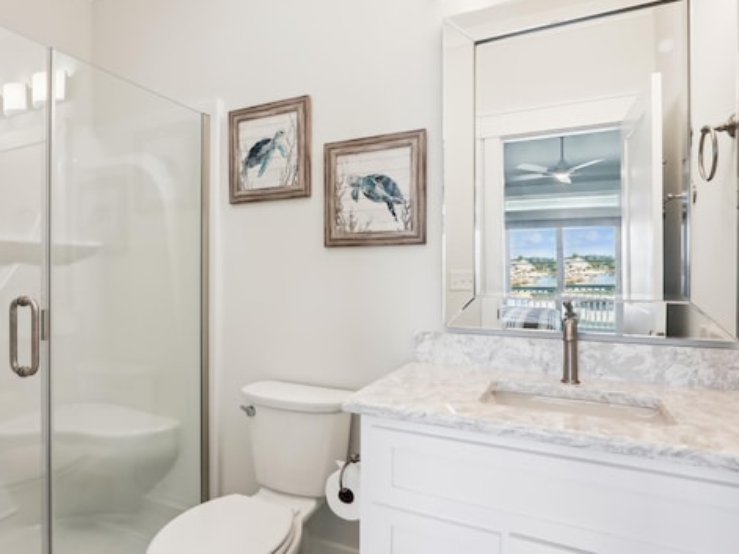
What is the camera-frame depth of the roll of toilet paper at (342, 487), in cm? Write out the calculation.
Opposite edges: (343, 462), (343, 520)
Physical size across the view ≈ 17.0 cm
Apparent size = 520 − 462 = 58 px
Focal length ≈ 490 px
Distance from the camera = focal length × physical size / apparent size = 490 × 17.0 / 58 = 143.6 cm
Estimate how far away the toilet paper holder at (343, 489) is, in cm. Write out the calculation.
Opposite edges: (351, 456), (344, 504)
Physical size across the view ≈ 14.2 cm
Apparent size = √((351 − 344)² + (504 − 456)²) = 49 px
Distance from the camera = focal length × physical size / apparent size = 490 × 14.2 / 49 = 142.0 cm
